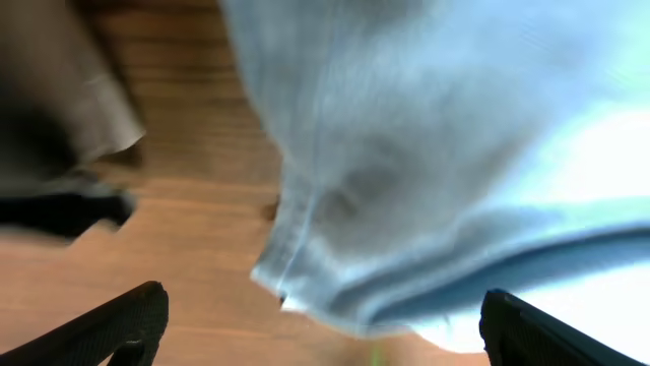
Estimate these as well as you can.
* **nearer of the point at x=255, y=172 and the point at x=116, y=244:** the point at x=255, y=172
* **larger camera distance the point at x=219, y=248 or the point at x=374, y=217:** the point at x=219, y=248
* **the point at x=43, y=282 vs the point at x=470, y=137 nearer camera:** the point at x=470, y=137
